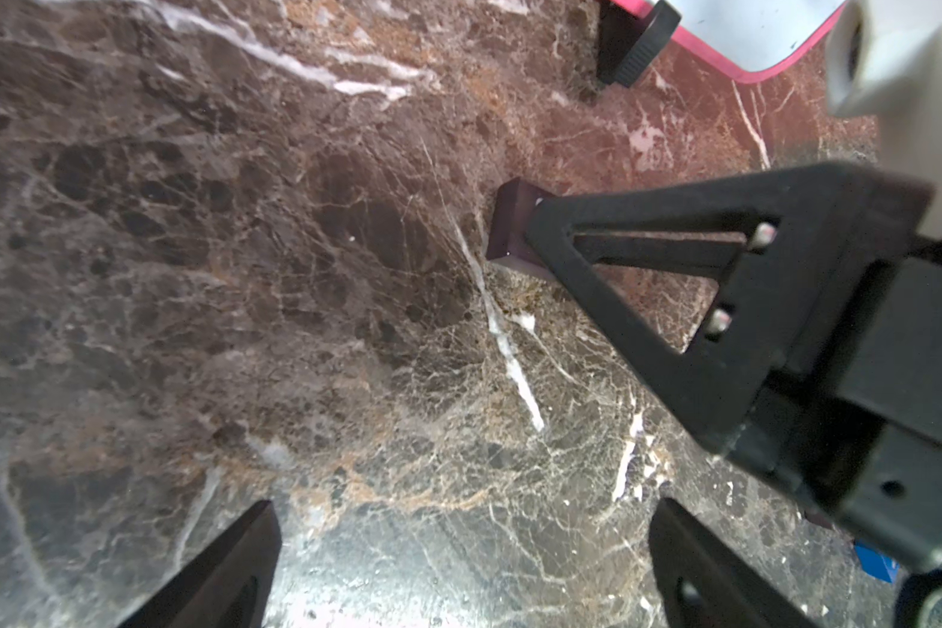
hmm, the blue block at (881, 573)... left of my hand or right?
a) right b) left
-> a) right
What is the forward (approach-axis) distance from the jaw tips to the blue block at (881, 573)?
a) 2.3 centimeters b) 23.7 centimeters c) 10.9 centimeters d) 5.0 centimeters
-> c) 10.9 centimeters
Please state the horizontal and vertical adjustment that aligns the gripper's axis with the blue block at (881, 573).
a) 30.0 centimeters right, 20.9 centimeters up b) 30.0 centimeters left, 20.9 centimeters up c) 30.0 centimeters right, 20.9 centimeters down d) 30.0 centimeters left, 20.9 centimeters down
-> c) 30.0 centimeters right, 20.9 centimeters down
